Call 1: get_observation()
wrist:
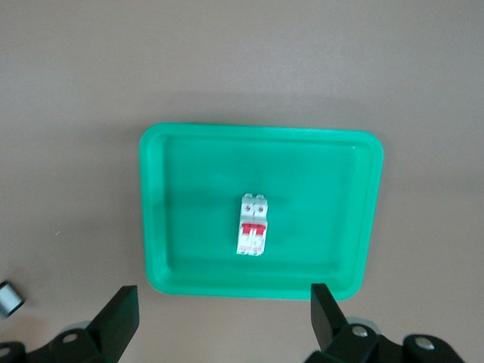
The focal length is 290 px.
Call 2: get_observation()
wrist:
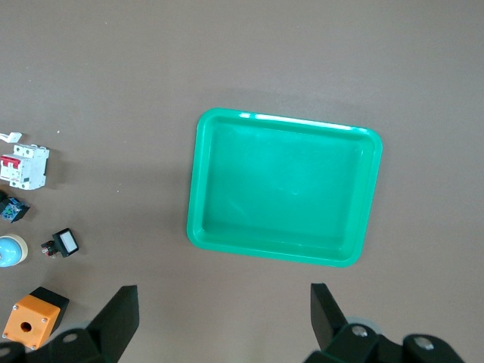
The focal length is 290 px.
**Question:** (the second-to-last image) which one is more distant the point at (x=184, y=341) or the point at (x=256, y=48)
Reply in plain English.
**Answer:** Of the point at (x=184, y=341) and the point at (x=256, y=48), the one sitting further away is the point at (x=184, y=341).

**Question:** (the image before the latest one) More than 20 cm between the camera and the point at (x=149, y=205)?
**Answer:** yes

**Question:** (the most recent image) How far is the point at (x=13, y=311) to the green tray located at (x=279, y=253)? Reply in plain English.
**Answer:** A straight line from the point at (x=13, y=311) to the green tray located at (x=279, y=253) would be 51.6 cm long.

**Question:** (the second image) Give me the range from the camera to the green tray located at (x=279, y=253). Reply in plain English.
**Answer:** The camera is separated from the green tray located at (x=279, y=253) by 54.9 cm.

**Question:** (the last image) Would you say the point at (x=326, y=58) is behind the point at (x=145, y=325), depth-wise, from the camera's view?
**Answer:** no

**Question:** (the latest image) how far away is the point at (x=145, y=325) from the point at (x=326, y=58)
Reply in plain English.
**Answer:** As the crow flies, the point at (x=326, y=58) to the point at (x=145, y=325) is 63.9 cm.

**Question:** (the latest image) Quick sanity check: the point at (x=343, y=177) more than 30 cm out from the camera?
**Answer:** yes

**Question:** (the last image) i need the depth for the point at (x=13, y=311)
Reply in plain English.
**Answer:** The camera is separated from the point at (x=13, y=311) by 54.9 cm.

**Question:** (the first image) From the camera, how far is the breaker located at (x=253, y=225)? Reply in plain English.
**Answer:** In camera coordinates, the breaker located at (x=253, y=225) has a depth of 38.3 cm.

